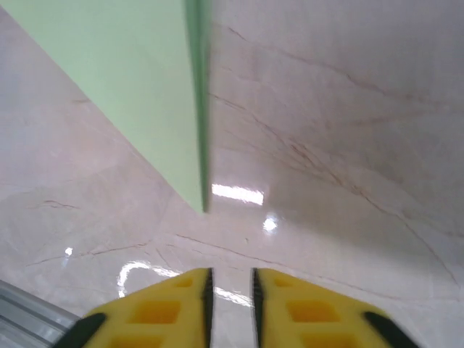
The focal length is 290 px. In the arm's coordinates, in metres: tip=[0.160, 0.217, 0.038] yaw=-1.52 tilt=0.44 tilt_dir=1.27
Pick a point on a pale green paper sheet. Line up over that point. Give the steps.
Pale green paper sheet: at (134, 54)
Where the gripper would land: (263, 236)
Error right in the image ≈ -0.057 m
Error up in the image ≈ 0.074 m
Image right, in the arm's axes = (cos(yaw), sin(yaw)) = (cos(-1.52), sin(-1.52)) = (0.051, -0.999)
Image up, in the arm's axes = (-sin(yaw), cos(yaw)) = (0.999, 0.051)
Move = error right · image right + error up · image up = -0.057 · (0.051, -0.999) + 0.074 · (0.999, 0.051) = (0.071, 0.061) m
Target = tip + move = (0.160, 0.217) + (0.071, 0.061) = (0.231, 0.278) m
Distance to move = √(0.071² + 0.061²) = 0.094 m
Lined up before moving (within 0.02 m)? 0.094 ≥ 0.02, so no
